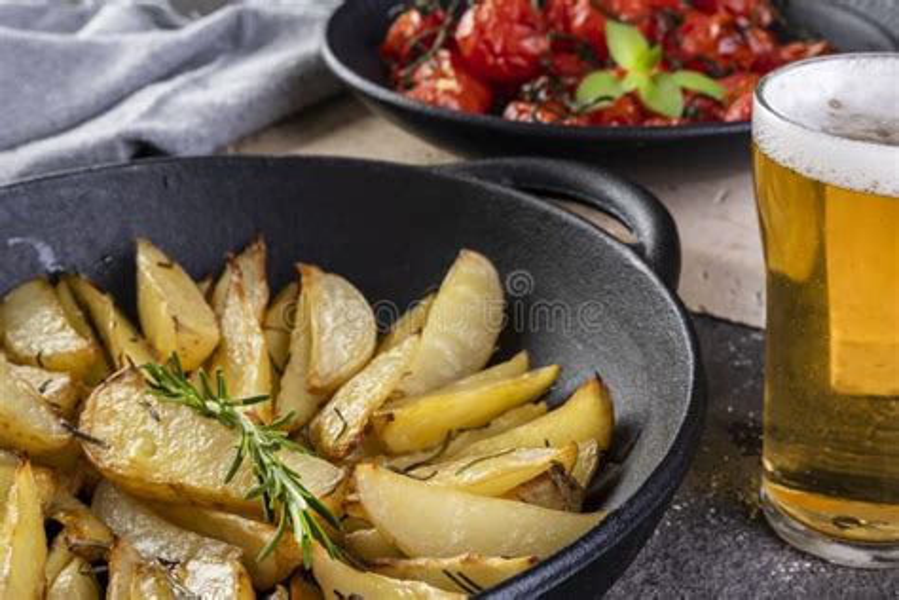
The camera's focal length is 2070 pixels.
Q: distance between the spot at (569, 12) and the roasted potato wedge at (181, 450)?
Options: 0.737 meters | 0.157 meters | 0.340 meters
0.340 meters

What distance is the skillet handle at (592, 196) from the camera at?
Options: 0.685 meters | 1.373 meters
0.685 meters

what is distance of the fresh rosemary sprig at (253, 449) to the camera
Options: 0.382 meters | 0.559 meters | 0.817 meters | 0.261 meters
0.559 meters

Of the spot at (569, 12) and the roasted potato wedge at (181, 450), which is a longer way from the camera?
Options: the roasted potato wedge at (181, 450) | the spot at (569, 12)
the spot at (569, 12)

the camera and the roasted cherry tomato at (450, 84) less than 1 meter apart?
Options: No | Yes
Yes

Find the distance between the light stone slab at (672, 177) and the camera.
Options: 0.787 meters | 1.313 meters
0.787 meters

